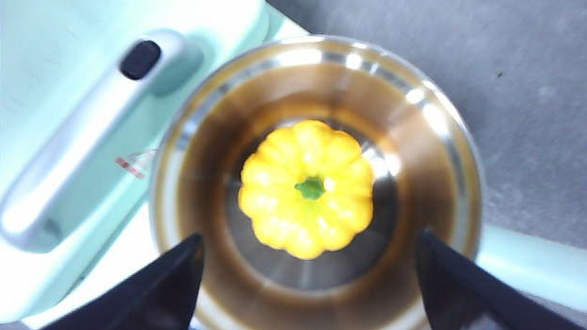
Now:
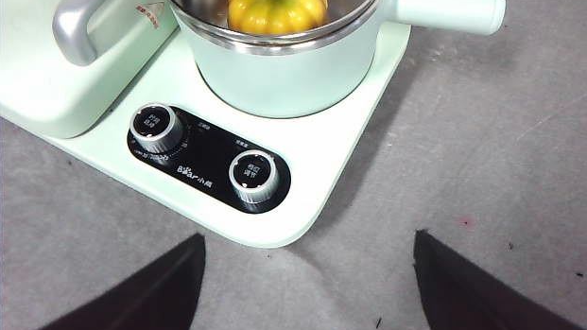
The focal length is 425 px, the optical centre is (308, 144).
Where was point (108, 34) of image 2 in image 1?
[78, 204]
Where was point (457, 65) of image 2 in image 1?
[516, 218]
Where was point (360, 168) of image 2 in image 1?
out of view
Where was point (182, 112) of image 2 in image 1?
hidden
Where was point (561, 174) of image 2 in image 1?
out of view
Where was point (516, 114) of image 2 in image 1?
hidden
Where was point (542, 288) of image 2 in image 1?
out of view
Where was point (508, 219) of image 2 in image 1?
out of view
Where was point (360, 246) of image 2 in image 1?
out of view
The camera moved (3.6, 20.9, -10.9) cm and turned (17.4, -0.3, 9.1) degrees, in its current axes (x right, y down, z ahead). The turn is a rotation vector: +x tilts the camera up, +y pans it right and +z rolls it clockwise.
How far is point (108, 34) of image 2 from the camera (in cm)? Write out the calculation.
Match in image 1: (78, 204)
Lens distortion: small
With the camera's turn undone = (78, 204) rotated by (-17.4, 0.3, -9.1) degrees = (80, 387)
Disparity in y = 387 - 34 = 353 px
Pixels from centre = 387 - 144 = 243 px
Depth = (focal length × move down - pixels from centre × move ahead) / disparity = (425 × 20.9 - 243 × (-10.9)) / 353 = (8882.5 - (-2648.7)) / 353 = 11531.2 / 353 = 32.7 cm
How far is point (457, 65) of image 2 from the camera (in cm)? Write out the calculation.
Match in image 1: (516, 218)
Lens distortion: small
With the camera's turn undone = (516, 218) rotated by (-17.4, 0.3, -9.1) degrees = (559, 323)
Disparity in y = 323 - 65 = 258 px
Pixels from centre = 323 - 144 = 179 px
Depth = (focal length × move down - pixels from centre × move ahead) / disparity = (425 × 20.9 - 179 × (-10.9)) / 258 = (8882.5 - (-1951.1)) / 258 = 10833.6 / 258 = 42.0 cm
